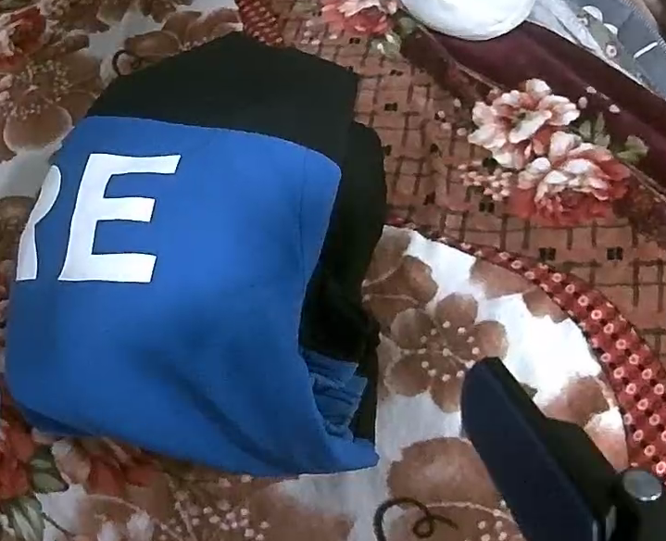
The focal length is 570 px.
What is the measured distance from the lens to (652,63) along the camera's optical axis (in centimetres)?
49.2

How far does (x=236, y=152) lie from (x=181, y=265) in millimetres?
90

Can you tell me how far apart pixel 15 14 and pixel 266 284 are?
669 millimetres

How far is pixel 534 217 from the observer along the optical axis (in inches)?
17.52

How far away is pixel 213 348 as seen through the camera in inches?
12.37

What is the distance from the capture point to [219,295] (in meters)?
0.333

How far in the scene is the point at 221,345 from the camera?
1.036ft

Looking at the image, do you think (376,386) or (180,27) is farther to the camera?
(180,27)

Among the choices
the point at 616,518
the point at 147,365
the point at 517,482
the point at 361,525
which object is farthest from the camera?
the point at 361,525

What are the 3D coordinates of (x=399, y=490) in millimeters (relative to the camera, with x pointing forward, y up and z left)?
(357, -146, -48)

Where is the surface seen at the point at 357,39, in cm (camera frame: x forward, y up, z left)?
(60.7, 26.0, -3.3)

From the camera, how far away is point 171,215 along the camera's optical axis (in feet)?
1.177

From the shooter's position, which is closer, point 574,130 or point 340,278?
point 340,278

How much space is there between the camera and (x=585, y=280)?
39.7 centimetres

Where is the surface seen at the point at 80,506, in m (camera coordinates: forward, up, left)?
(0.362, -0.179, 0.177)

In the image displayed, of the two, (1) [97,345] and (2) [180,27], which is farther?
(2) [180,27]

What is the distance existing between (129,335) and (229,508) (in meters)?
0.142

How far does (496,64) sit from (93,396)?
1.538 feet

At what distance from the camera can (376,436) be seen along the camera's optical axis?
0.381 metres

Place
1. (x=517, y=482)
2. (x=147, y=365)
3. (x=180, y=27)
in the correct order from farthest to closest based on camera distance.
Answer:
(x=180, y=27), (x=147, y=365), (x=517, y=482)

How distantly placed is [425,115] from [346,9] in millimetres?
207

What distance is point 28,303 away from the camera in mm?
349

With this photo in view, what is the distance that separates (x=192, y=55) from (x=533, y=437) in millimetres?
398
